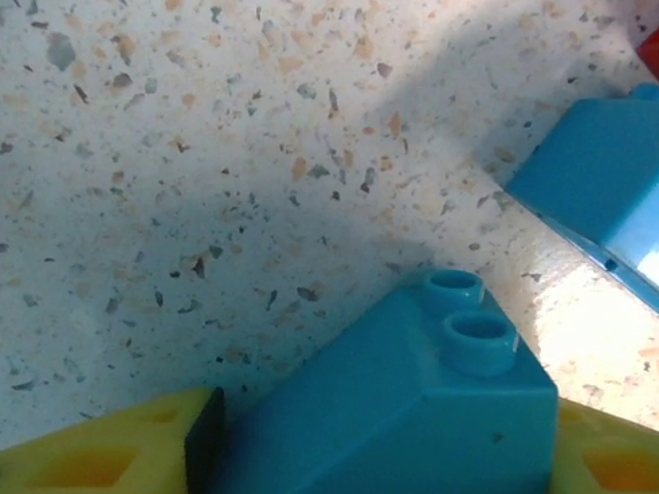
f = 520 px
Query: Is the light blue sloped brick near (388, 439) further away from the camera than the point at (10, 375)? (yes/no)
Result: No
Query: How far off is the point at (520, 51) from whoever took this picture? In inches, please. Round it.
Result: Around 3 inches
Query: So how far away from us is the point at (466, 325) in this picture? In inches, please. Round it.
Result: Around 3 inches
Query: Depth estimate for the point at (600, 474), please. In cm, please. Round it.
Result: Around 7 centimetres
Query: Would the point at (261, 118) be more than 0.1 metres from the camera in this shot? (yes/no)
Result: No
